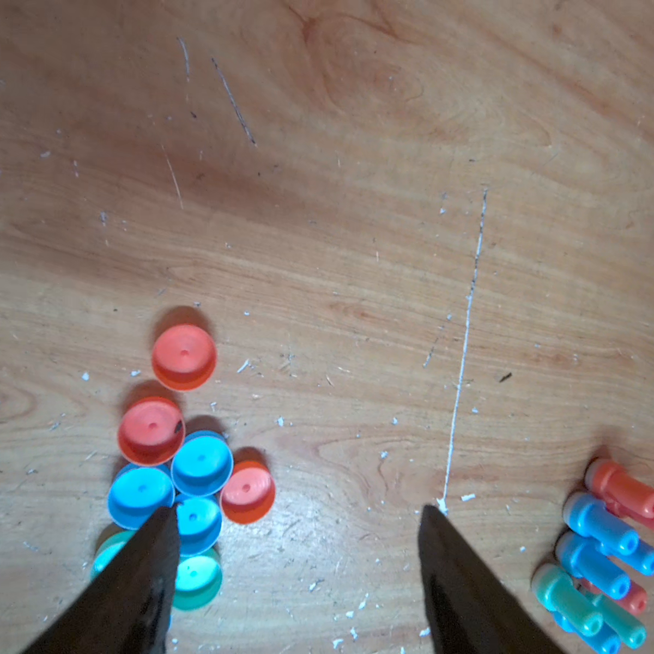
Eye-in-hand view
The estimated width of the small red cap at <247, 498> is 2.5 cm.
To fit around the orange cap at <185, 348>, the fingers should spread 2.7 cm.
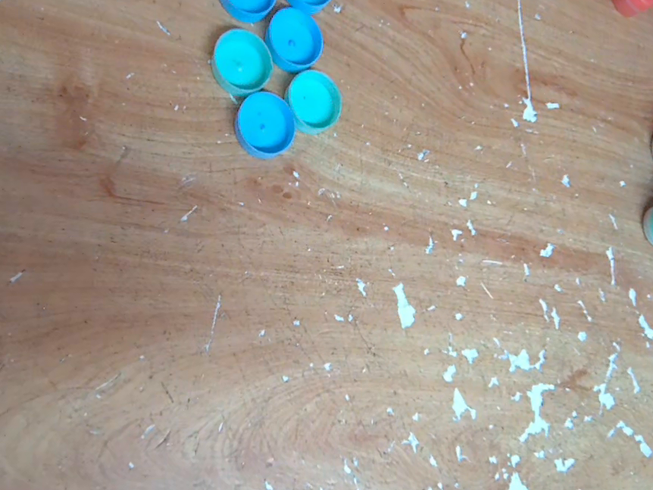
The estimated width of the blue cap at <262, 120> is 2.7 cm.
